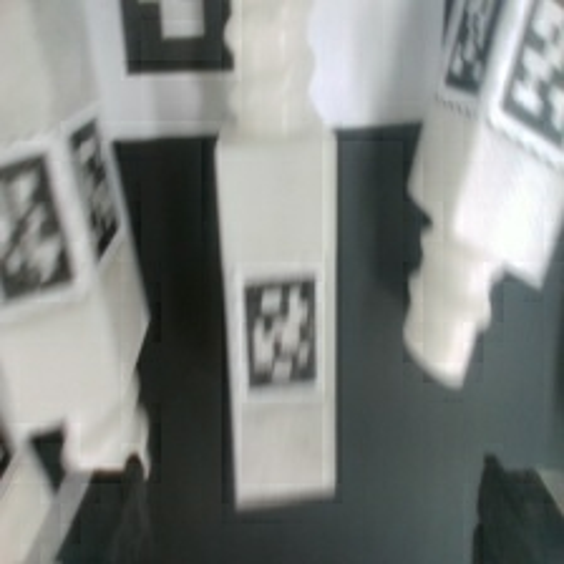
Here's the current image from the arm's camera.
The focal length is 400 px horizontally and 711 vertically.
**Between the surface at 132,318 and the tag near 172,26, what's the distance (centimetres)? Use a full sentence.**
The surface at 132,318 and the tag near 172,26 are 5.2 centimetres apart.

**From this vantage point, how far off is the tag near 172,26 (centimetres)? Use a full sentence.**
Measured from the camera, the tag near 172,26 is 12.2 centimetres away.

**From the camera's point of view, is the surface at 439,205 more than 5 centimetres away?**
yes

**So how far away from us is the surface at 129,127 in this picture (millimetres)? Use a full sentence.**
From the lens, the surface at 129,127 is about 127 millimetres away.

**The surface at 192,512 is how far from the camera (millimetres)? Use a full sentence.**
The surface at 192,512 appears at a camera distance of 159 millimetres.

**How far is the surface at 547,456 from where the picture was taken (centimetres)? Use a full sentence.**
From the lens, the surface at 547,456 is about 16.8 centimetres away.

